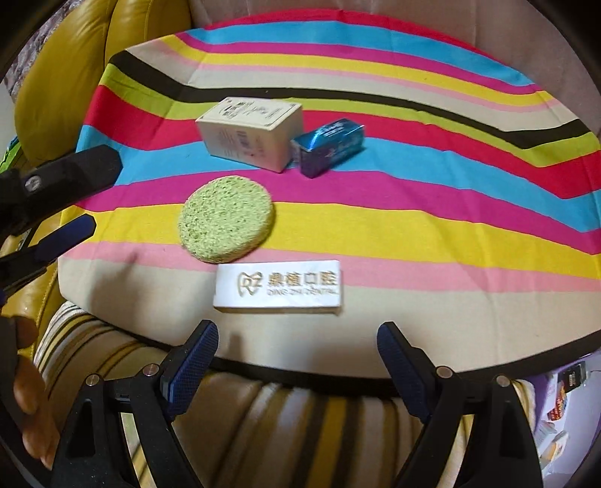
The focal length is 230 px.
The small blue box at <330, 146> lies at a distance from the striped cloth at <413, 225> of about 9.6 centimetres.
The distance from pixel <432, 289> to the round green sponge at <225, 219> is 16.0 centimetres.
From where the picture was taken, the striped cloth at <413, 225> is about 16.8 centimetres away.
